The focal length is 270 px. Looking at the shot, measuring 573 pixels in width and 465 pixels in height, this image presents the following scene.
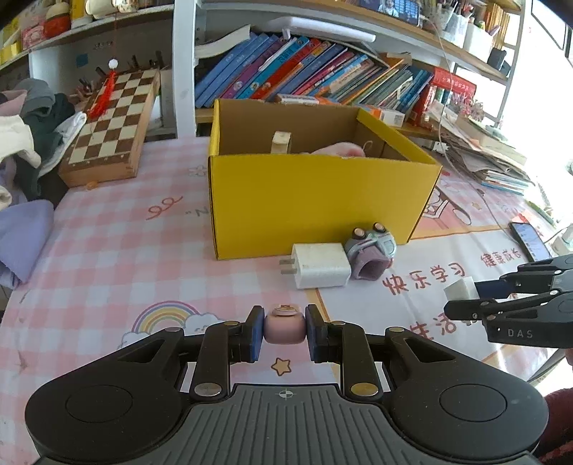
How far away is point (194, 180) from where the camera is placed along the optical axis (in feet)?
1.259

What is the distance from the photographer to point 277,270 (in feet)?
0.899

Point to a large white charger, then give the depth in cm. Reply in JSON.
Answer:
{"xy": [319, 265], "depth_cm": 24.8}

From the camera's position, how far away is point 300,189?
23.2 cm

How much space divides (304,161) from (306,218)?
0.063 metres

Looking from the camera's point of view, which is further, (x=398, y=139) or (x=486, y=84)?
(x=486, y=84)

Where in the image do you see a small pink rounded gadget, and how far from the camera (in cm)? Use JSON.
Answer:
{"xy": [285, 326], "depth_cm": 13.4}

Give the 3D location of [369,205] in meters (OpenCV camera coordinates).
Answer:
(0.084, -0.043, 0.262)

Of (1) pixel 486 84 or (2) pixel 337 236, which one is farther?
(1) pixel 486 84

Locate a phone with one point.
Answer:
(530,240)

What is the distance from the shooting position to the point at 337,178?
23.1 cm

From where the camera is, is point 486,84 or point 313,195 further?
point 486,84

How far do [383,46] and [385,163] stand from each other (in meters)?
0.692

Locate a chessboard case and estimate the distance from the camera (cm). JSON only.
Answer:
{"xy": [111, 125], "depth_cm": 35.6}

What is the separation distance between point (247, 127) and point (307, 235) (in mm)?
216

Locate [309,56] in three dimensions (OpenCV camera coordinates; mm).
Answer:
(52, -447, 510)

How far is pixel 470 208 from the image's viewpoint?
0.437 m

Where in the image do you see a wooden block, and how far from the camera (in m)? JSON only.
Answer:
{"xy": [281, 142], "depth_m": 0.320}

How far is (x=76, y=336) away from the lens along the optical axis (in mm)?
183

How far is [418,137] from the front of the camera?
63.8cm

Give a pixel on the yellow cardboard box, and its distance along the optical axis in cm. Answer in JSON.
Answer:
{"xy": [315, 200], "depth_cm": 24.4}

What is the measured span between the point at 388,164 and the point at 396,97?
55.0cm

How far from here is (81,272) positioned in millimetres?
236
